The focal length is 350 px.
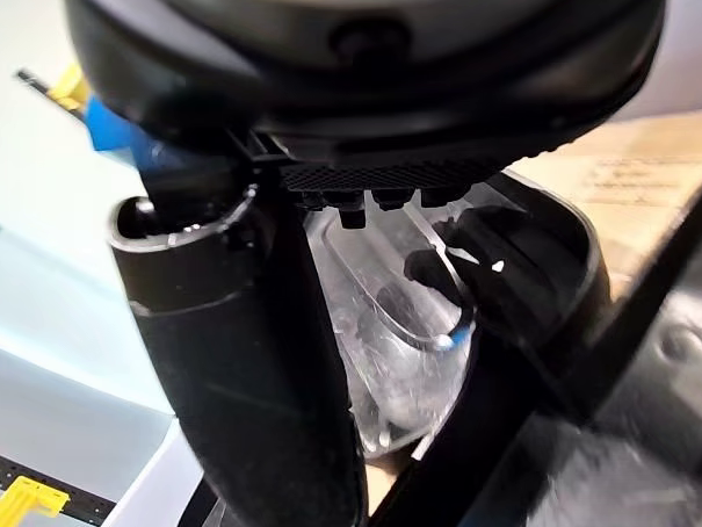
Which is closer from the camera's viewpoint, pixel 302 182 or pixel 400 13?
pixel 400 13

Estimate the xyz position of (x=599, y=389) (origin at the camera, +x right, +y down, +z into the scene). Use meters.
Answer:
(0.074, 0.037, 0.102)

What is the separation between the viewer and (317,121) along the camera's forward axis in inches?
1.94

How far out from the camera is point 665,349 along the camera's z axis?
0.099 meters

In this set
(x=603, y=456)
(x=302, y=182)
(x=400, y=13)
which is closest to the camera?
(x=400, y=13)

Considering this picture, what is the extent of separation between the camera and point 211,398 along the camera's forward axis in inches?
2.46

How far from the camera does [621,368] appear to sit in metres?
0.102

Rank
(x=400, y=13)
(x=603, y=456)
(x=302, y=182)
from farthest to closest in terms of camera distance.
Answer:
(x=603, y=456) > (x=302, y=182) > (x=400, y=13)

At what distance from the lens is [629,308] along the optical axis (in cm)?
10.9

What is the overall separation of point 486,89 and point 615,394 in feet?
0.327

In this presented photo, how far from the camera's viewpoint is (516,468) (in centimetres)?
10.5

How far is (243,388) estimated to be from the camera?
0.062 m

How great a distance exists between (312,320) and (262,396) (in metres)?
0.016

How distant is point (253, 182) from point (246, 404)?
0.129 ft

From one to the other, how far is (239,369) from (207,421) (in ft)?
0.045

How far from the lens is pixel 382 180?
0.067 metres

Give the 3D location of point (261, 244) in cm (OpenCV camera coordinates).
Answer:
(-1.4, -0.3, 5.6)

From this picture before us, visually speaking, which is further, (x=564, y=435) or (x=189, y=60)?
(x=564, y=435)

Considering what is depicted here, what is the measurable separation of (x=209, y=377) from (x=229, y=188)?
33 mm

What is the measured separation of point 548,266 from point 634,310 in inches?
1.21

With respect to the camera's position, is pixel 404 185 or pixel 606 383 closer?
pixel 404 185

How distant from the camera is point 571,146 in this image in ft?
0.729

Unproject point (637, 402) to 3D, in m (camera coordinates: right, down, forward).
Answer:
(0.080, 0.039, 0.096)
